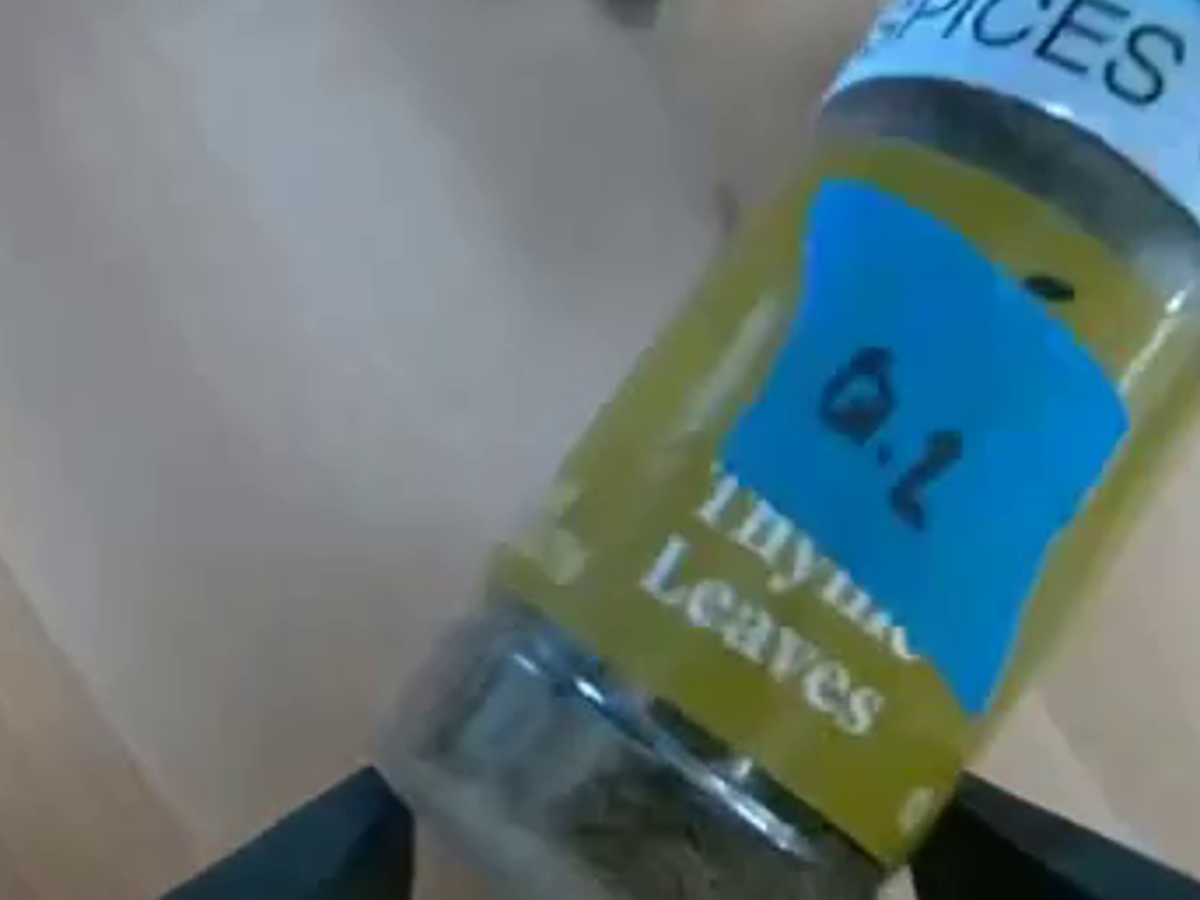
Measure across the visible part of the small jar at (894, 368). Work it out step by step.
Actual size ≈ 4.0 cm
Edges: (724, 249), (1125, 531)
Apparent size = √((1125 - 724)² + (531 - 249)²) = 490 px
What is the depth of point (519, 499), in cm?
12.3
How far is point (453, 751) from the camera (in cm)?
8.8
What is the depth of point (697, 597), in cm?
8.2
